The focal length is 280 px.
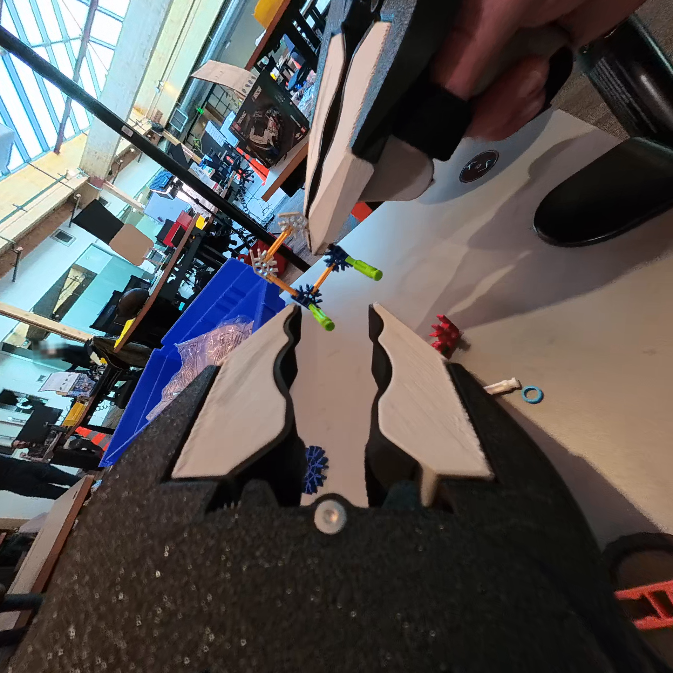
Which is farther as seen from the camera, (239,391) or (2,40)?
(2,40)

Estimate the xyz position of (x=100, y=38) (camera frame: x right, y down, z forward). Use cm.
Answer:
(-394.5, -497.4, 471.1)

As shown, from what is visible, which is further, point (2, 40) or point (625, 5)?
point (2, 40)

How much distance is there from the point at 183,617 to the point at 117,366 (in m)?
3.936

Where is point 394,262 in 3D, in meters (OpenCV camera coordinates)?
(0.061, -0.077, 0.293)

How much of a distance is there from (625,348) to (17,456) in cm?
680.4

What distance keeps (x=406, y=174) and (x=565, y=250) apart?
0.114 metres

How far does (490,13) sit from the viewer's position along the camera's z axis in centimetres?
9.8

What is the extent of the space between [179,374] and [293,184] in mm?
1303

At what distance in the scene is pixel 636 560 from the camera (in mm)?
105

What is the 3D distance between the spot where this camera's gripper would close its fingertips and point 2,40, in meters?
1.446

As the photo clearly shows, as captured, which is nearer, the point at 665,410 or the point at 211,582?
the point at 211,582

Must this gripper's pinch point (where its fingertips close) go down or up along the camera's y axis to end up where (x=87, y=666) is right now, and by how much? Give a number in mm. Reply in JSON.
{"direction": "down", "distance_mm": 58}

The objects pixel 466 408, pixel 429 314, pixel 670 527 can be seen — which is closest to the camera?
pixel 466 408

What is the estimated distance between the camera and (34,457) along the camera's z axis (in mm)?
4169

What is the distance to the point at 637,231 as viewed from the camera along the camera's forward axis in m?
0.153

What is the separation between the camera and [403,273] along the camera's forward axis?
10.87 inches

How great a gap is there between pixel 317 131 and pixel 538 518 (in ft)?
0.594

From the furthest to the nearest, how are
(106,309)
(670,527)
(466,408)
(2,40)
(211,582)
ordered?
(106,309) → (2,40) → (670,527) → (466,408) → (211,582)

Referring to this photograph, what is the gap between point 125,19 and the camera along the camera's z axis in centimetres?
434.8

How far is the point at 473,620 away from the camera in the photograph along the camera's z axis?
4.0 cm

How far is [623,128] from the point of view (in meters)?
0.193

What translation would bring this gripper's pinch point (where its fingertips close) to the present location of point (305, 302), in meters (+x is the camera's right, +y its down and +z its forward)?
(-0.020, -0.007, 0.031)

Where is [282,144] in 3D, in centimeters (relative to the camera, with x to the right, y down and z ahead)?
(-26.4, -93.4, 137.7)

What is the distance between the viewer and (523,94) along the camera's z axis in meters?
0.136

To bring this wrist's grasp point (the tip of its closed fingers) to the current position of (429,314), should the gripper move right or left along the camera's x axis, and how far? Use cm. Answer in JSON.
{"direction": "right", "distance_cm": 7.6}

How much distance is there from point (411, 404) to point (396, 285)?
0.691 feet
